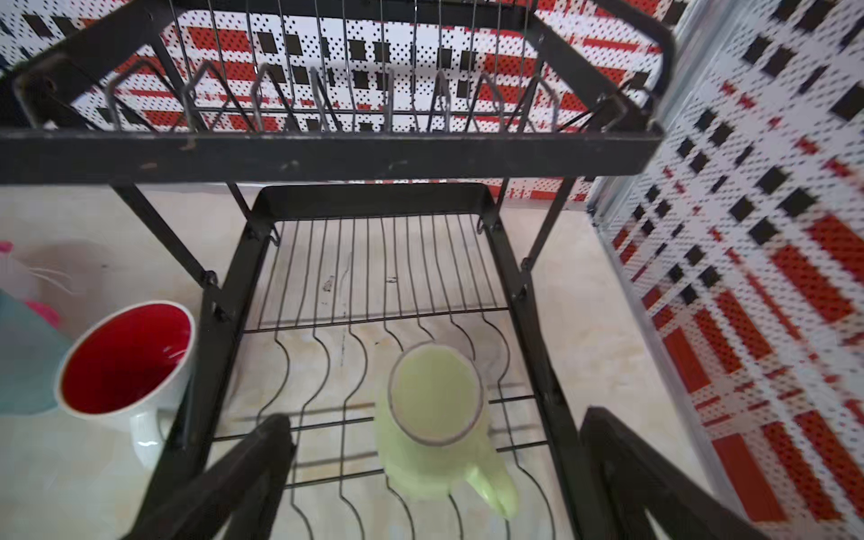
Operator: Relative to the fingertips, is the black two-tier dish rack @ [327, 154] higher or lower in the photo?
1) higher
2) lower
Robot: 1
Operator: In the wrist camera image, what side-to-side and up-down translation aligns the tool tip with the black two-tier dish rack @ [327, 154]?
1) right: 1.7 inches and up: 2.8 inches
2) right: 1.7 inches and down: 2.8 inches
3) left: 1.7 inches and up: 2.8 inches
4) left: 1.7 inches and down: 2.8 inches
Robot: 3
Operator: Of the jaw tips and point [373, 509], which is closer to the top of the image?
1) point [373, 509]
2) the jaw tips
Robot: 2
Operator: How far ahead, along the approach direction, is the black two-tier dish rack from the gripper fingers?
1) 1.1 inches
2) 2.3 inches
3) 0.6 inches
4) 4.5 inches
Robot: 2
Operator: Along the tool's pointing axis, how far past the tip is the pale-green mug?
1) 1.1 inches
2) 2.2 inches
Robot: 2
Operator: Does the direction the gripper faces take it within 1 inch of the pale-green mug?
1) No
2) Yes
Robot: 1
